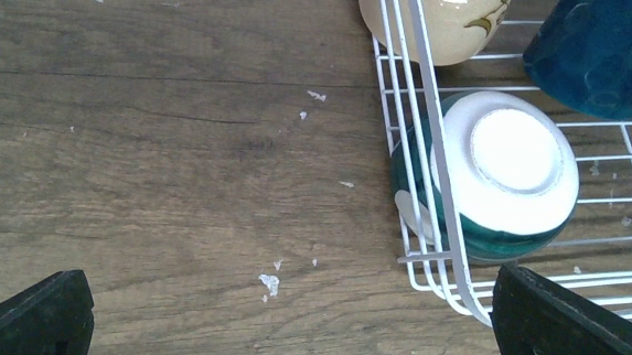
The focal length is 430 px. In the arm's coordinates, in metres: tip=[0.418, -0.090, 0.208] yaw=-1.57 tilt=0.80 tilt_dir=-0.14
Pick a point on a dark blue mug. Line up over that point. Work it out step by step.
Dark blue mug: at (579, 58)
Going straight down, the gripper lands at: (247, 297)
Offset right in the image ≈ 0.212 m
Offset up in the image ≈ 0.147 m
Image right, in the arm's axes = (cos(yaw), sin(yaw)) = (cos(-1.57), sin(-1.57)) = (0.001, -1.000)
Image up, in the arm's axes = (-sin(yaw), cos(yaw)) = (1.000, 0.001)
Move = offset right × image right + offset up × image up = 0.212 × (0.001, -1.000) + 0.147 × (1.000, 0.001) = (0.147, -0.212) m
New position = tip + move = (0.418, -0.090) + (0.147, -0.212) = (0.565, -0.302) m
Length of the move = √(0.147² + (-0.212)²) = 0.258 m
Lined up before moving (within 0.02 m)? 0.258 ≥ 0.02, so no
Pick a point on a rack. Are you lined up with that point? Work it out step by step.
Rack: at (577, 260)
Going straight down, the gripper lands at: (247, 297)
Offset right in the image ≈ 0.242 m
Offset up in the image ≈ 0.024 m
Image right, in the arm's axes = (cos(yaw), sin(yaw)) = (cos(-1.57), sin(-1.57)) = (0.001, -1.000)
Image up, in the arm's axes = (-sin(yaw), cos(yaw)) = (1.000, 0.001)
Move = offset right × image right + offset up × image up = 0.242 × (0.001, -1.000) + 0.024 × (1.000, 0.001) = (0.024, -0.242) m
New position = tip + move = (0.418, -0.090) + (0.024, -0.242) = (0.442, -0.332) m
Length of the move = √(0.024² + (-0.242)²) = 0.243 m
Lined up (within 0.02 m)? 0.243 ≥ 0.02, so no
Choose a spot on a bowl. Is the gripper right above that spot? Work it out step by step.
Bowl: at (511, 161)
Going straight down, the gripper lands at: (247, 297)
Offset right in the image ≈ 0.143 m
Offset up in the image ≈ 0.072 m
Image right, in the arm's axes = (cos(yaw), sin(yaw)) = (cos(-1.57), sin(-1.57)) = (0.001, -1.000)
Image up, in the arm's axes = (-sin(yaw), cos(yaw)) = (1.000, 0.001)
Move = offset right × image right + offset up × image up = 0.143 × (0.001, -1.000) + 0.072 × (1.000, 0.001) = (0.072, -0.143) m
New position = tip + move = (0.418, -0.090) + (0.072, -0.143) = (0.490, -0.233) m
Length of the move = √(0.072² + (-0.143)²) = 0.160 m
Lined up (within 0.02 m)? 0.160 ≥ 0.02, so no
